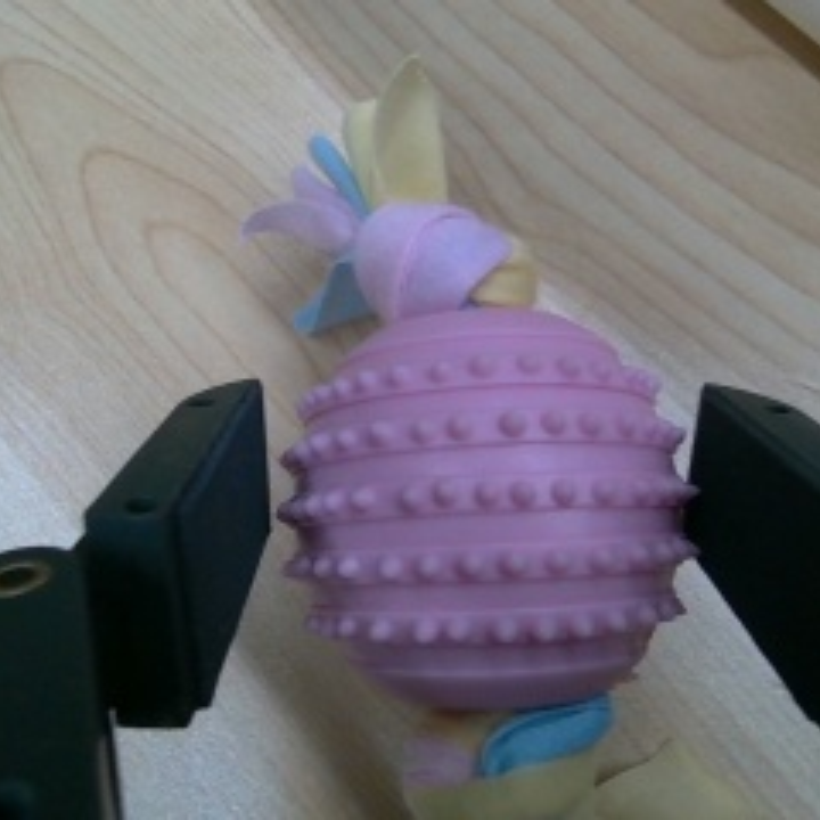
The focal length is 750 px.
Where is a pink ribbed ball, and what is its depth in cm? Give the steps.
Position in the image: (490, 500)
Opposite edges: (486, 309), (486, 708)
Size in pixels = 708 - 309 = 399 px
Real size ≈ 4.3 cm
Depth = focal length · real size / size in pixels = 750 · 4.3 / 399 = 8.1 cm
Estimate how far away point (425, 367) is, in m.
0.080
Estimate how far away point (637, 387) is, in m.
0.084
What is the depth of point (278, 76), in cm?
15.6
